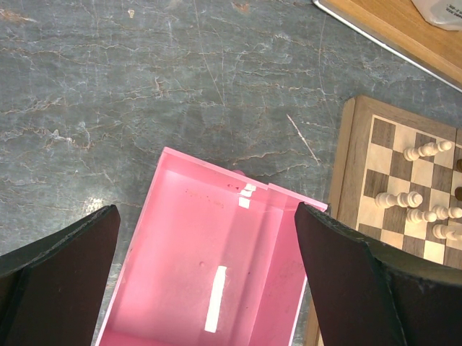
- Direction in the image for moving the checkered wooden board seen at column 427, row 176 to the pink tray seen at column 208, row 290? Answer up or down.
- down
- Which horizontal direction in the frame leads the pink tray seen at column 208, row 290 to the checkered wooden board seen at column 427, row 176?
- right
